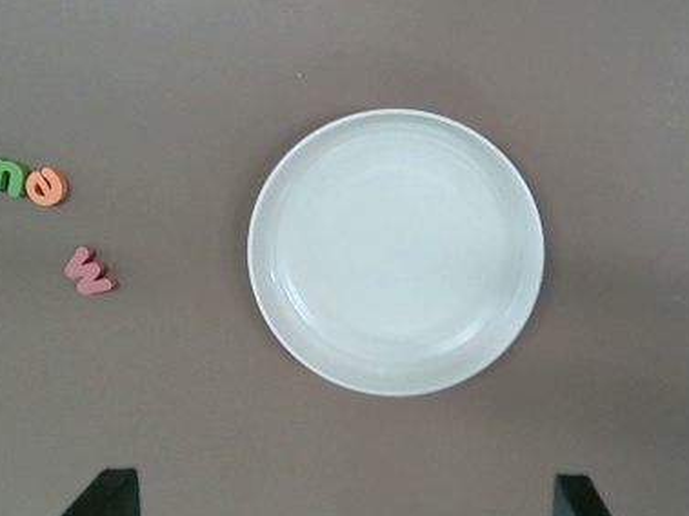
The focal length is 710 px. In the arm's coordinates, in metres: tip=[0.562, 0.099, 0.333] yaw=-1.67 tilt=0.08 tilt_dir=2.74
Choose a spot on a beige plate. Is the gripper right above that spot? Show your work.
Beige plate: pixel (395, 251)
Spot straight below the gripper: (389, 229)
Gap right in the image ≈ 0.004 m
Gap up in the image ≈ -0.017 m
Image right, in the arm's axes = (cos(yaw), sin(yaw)) = (cos(-1.67), sin(-1.67)) = (-0.099, -0.995)
Image up, in the arm's axes = (-sin(yaw), cos(yaw)) = (0.995, -0.099)
Move = gap right · image right + gap up · image up = 0.004 · (-0.099, -0.995) + (-0.017) · (0.995, -0.099) = (-0.017, -0.002) m
New position = tip + move = (0.562, 0.099) + (-0.017, -0.002) = (0.545, 0.097) m
Length of the move = √((-0.017)² + (-0.002)²) = 0.017 m
Lined up (within 0.02 m)? 0.017 < 0.02, so yes
